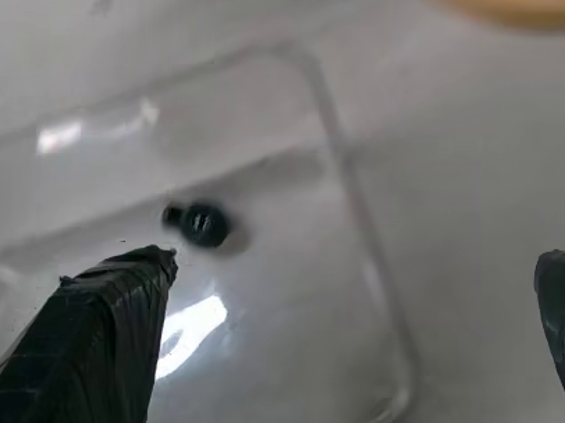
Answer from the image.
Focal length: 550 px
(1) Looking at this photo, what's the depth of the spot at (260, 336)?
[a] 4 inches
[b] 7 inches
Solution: b
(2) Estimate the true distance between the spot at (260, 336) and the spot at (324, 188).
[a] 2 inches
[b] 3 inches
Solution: a
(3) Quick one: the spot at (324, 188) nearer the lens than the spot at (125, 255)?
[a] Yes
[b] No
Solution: b
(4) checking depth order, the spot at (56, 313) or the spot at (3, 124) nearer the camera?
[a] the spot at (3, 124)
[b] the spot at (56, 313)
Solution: b
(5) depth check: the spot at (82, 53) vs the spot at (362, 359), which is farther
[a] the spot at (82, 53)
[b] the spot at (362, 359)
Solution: a
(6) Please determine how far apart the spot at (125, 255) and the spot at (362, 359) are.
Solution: 3 inches
